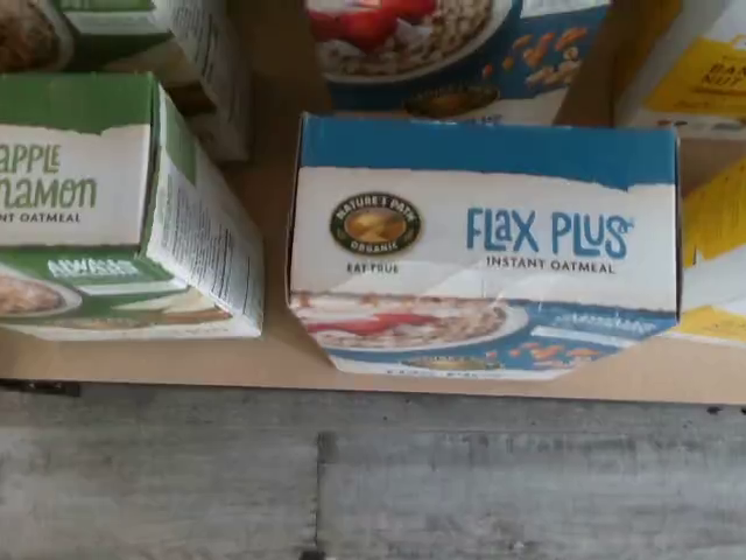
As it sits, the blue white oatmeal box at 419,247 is 0.21 metres tall.
